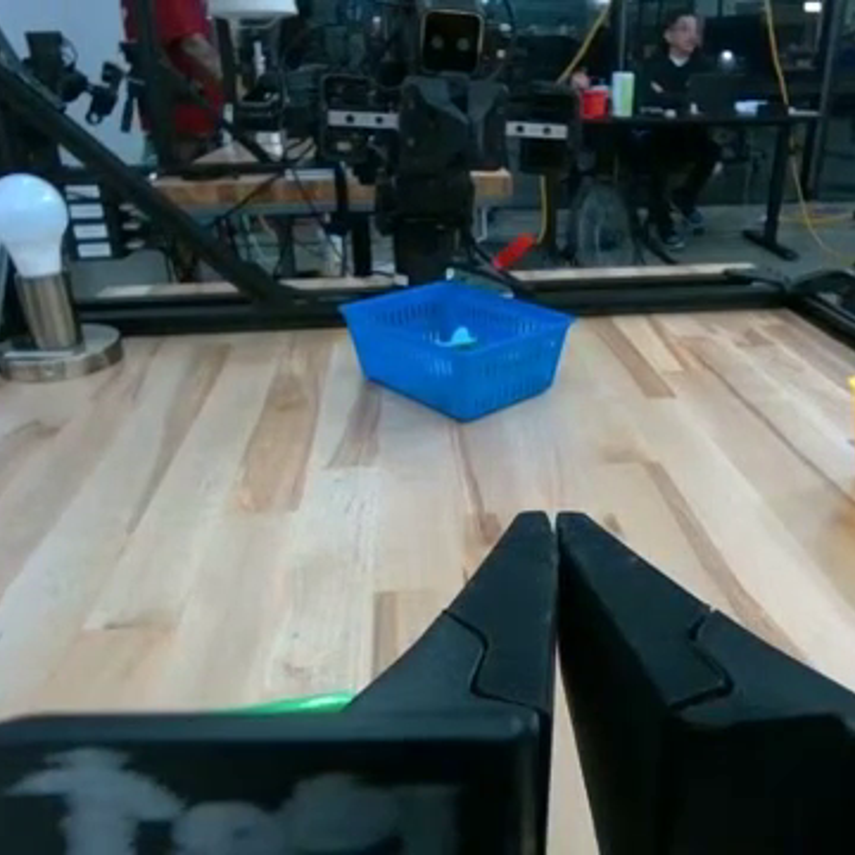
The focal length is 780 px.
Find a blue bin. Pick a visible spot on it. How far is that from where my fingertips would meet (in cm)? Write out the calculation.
Where the fingertips would meet: at (570, 555), depth: about 10.9 cm
Blue bin: at (450, 359), depth: about 52.2 cm
Ahead = object depth - fingertip depth = 52.2 - 10.9 = 41.3 cm
Right of the fingertips: about -4.1 cm
Down from the fingertips: about -6.1 cm
Straight-line distance = sqrt(ahead^2 + right^2 + down^2) = sqrt(41.3^2 + (-4.1)^2 + (-6.1)^2) = 41.9 cm
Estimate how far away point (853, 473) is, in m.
0.468
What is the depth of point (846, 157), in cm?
474.0
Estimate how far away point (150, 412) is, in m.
0.561
